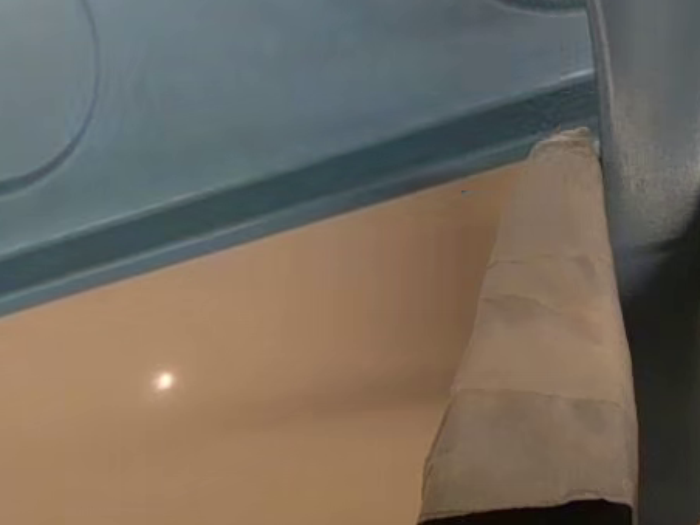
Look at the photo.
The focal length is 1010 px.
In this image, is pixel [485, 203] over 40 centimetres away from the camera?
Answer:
No.
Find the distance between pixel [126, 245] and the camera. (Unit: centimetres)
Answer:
It's about 24.0 centimetres away.
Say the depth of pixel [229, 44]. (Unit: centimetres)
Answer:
Depth: 23.1 centimetres.
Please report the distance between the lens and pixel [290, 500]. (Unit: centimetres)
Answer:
Looks like 30.8 centimetres.
